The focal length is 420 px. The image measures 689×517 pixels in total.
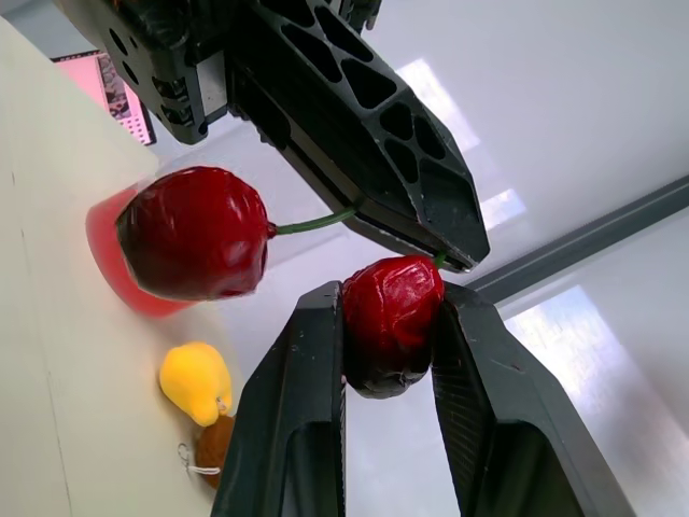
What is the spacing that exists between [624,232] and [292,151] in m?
0.912

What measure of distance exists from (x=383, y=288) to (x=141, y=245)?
52mm

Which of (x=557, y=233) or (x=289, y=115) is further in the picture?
(x=557, y=233)

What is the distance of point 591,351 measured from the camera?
77.6cm

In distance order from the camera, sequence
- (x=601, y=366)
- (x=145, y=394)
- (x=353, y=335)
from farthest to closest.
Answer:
(x=601, y=366)
(x=145, y=394)
(x=353, y=335)

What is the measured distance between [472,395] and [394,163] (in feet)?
0.165

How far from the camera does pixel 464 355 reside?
0.069 meters

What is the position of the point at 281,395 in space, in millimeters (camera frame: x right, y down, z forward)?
(-9, 20, 63)

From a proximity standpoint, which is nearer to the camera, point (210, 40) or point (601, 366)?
point (210, 40)

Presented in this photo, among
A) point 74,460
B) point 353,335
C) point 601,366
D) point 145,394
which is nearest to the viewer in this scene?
point 353,335

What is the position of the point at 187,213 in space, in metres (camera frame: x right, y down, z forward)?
(-0.032, -0.009, 0.086)

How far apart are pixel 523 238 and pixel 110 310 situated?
730mm

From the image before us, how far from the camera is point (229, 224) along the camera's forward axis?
0.088 metres

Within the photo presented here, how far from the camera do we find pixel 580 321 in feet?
2.607

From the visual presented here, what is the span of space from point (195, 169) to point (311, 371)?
5.0 cm

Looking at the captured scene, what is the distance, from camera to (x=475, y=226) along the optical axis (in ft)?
0.320

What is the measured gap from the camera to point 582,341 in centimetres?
78.3

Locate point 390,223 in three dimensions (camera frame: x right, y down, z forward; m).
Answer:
(0.010, -0.008, 0.095)

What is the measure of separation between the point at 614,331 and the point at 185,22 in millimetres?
896

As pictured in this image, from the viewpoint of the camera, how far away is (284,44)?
0.090 m

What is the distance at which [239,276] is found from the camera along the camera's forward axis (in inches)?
3.73

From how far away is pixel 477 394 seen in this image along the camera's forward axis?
63 mm

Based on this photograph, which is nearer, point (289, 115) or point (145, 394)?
point (289, 115)
